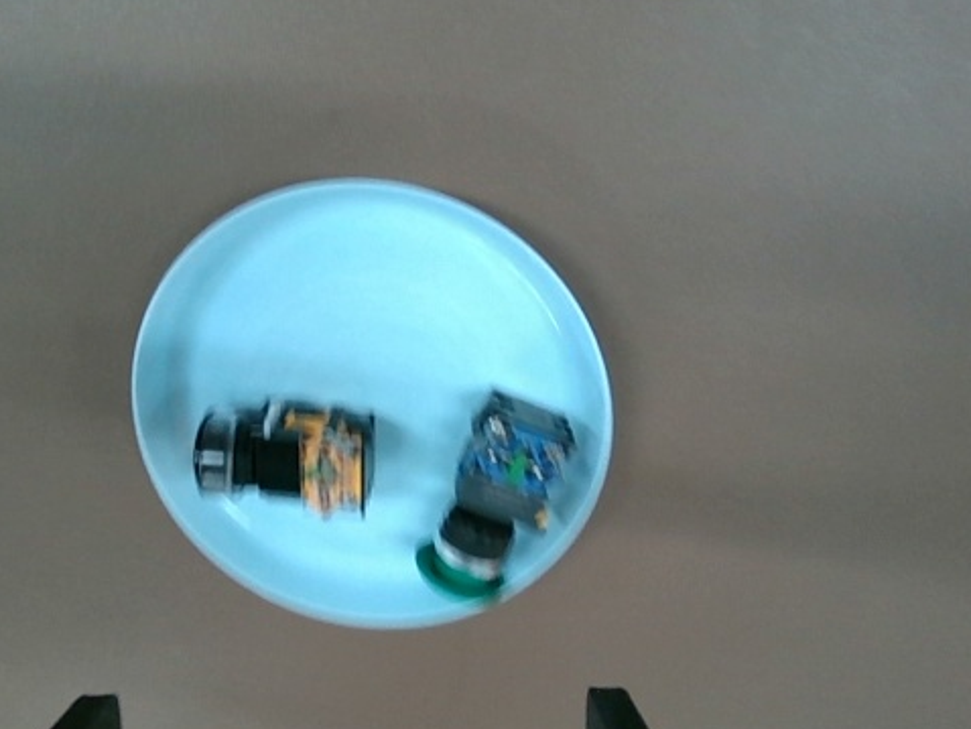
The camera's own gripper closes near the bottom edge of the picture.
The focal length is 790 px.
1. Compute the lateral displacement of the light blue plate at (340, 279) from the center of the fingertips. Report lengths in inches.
left 0.6 in
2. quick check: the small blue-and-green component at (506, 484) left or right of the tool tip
right
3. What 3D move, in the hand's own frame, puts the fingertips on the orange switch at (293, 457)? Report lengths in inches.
left 1.3 in, then up 1.3 in, then forward 5.4 in
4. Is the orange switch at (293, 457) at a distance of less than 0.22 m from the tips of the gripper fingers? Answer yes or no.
yes
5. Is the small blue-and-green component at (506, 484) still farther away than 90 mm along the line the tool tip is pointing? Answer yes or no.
yes
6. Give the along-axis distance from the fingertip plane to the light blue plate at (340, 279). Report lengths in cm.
14.1 cm
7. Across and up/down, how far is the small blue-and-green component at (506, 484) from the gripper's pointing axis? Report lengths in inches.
right 1.8 in, then up 0.9 in
